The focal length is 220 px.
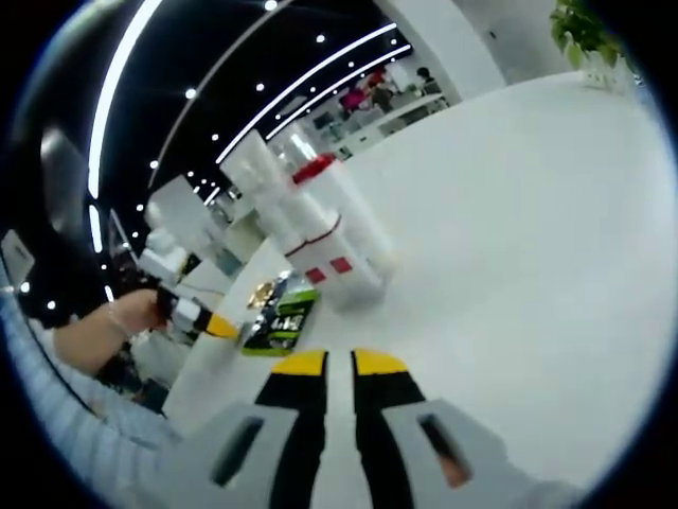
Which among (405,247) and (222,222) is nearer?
(405,247)

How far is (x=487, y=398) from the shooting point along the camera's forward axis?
0.269ft

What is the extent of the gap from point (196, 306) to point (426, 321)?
27.7cm

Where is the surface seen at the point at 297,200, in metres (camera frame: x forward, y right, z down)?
(0.163, -0.033, -0.039)

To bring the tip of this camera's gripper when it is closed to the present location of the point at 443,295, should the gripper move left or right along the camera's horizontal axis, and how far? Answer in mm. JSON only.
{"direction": "right", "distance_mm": 70}

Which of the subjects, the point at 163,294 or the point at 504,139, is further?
the point at 504,139

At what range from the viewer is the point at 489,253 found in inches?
6.13

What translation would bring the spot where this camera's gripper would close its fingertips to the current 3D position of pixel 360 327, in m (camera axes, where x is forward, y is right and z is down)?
(0.061, 0.007, 0.011)

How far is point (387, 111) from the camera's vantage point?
2.940 metres

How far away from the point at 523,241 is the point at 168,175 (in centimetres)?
523.3

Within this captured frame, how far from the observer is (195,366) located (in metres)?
0.325

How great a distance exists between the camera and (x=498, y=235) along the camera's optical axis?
161mm

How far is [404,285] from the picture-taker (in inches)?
7.66

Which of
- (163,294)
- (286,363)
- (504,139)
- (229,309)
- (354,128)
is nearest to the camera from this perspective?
(286,363)

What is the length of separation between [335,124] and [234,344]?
544.2 centimetres

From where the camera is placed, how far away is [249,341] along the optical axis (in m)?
0.271

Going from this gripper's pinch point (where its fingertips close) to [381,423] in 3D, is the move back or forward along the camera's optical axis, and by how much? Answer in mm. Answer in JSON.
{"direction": "back", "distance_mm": 73}

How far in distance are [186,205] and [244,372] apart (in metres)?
4.375

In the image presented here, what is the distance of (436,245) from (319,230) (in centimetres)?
12.0

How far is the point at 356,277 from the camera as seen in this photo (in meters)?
0.184

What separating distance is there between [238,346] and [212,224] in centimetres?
395.2

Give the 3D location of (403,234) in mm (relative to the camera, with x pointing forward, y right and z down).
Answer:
(258, 75, -20)

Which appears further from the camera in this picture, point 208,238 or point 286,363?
point 208,238

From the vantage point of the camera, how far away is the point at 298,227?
0.566 feet

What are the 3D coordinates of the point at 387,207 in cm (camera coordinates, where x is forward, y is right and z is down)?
(34.1, 7.4, -7.1)

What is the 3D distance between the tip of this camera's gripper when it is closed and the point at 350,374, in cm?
4.8

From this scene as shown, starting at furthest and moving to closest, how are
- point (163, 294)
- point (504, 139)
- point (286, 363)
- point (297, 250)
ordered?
point (504, 139)
point (163, 294)
point (297, 250)
point (286, 363)
